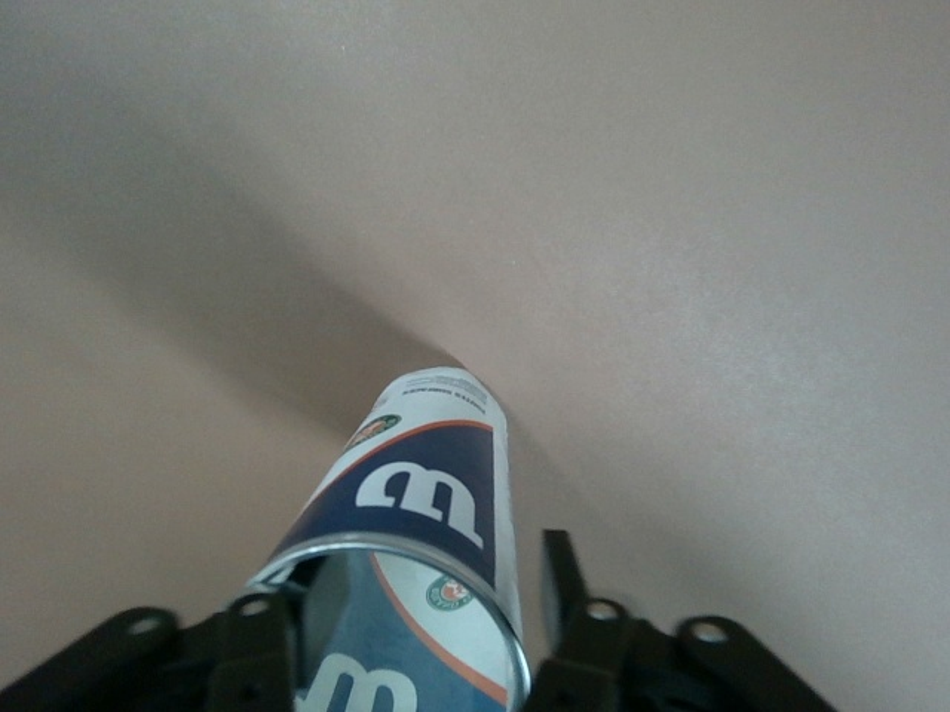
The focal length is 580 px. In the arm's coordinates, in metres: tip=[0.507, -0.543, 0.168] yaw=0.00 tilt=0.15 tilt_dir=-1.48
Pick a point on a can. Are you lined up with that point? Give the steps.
Can: at (410, 616)
Going straight down, the gripper lands at: (444, 565)
Offset right in the picture ≈ -0.011 m
Offset up in the picture ≈ -0.015 m
Picture right, in the arm's axes = (cos(yaw), sin(yaw)) = (cos(0.00), sin(0.00)) = (1.000, 0.000)
Picture up, in the arm's axes = (-sin(yaw), cos(yaw)) = (0.000, 1.000)
Move = offset right × picture right + offset up × picture up = -0.011 × (1.000, 0.000) + (-0.015) × (0.000, 1.000) = (-0.011, -0.015) m
Goal = tip + move = (0.507, -0.543) + (-0.011, -0.015) = (0.496, -0.558) m
Length of the move = √((-0.011)² + (-0.015)²) = 0.019 m
Lined up (within 0.02 m)? 0.019 < 0.02, so yes
